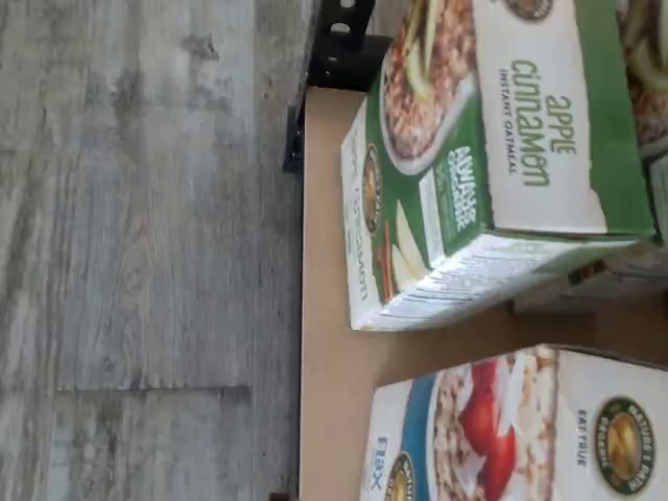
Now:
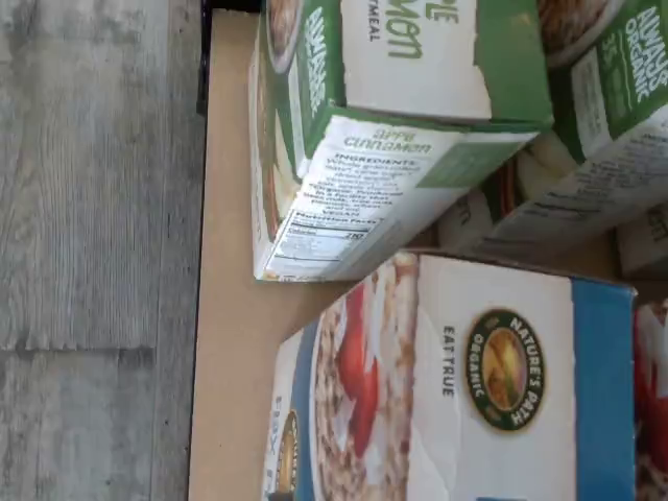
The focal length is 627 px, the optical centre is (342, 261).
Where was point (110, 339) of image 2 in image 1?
[212, 378]
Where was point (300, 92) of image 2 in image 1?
[438, 201]
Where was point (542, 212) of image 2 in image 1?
[617, 278]
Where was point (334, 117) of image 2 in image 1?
[482, 235]
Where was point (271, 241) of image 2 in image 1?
[382, 304]
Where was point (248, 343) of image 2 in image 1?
[346, 387]
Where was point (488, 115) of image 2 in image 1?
[605, 230]
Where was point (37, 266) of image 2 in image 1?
[147, 313]
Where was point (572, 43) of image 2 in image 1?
[650, 142]
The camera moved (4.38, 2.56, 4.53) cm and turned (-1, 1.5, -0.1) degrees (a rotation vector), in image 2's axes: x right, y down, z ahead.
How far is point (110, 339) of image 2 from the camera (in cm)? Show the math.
In image 1: (212, 378)
Lens distortion: small
Without the rotation = (212, 378) rotated by (1, -1.5, 0.1) degrees = (195, 367)
Disparity in x = 195 − 110 = 85 px
Pixels from centre = 195 − 342 = -147 px
Depth = (focal length × move right − pixels from centre × move ahead) ÷ disparity = (627 × 4.38 − (-147) × 4.53) ÷ 85 = (2746.26 − (-665.91)) ÷ 85 = 3412.17 ÷ 85 = 40.1 cm
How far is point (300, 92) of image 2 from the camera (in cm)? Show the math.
In image 1: (438, 201)
Lens distortion: small
Without the rotation = (438, 201) rotated by (1, -1.5, 0.1) degrees = (422, 190)
Disparity in x = 422 − 300 = 122 px
Pixels from centre = 422 − 342 = 80 px
Depth = (focal length × move right − pixels from centre × move ahead) ÷ disparity = (627 × 4.38 − 80 × 4.53) ÷ 122 = (2746.26 − 362.4) ÷ 122 = 2383.86 ÷ 122 = 19.5 cm
